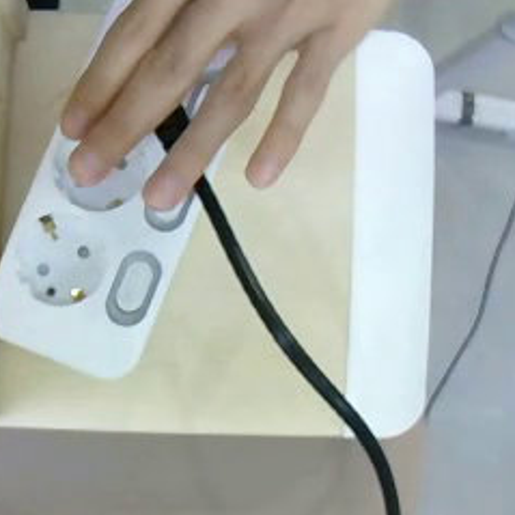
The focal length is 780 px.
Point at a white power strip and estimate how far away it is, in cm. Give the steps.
Pixel: (89, 261)
Endpoints: (19, 215), (171, 275)
Size in pixels = √((171 − 19)² + (275 − 215)²) = 163 px
Physical size ≈ 6.8 cm
Depth = focal length × physical size ÷ size in pixels = 780 × 6.8 ÷ 163 = 32.5 cm
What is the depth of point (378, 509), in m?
0.429
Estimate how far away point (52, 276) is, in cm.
31.7
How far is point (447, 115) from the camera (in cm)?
129.0
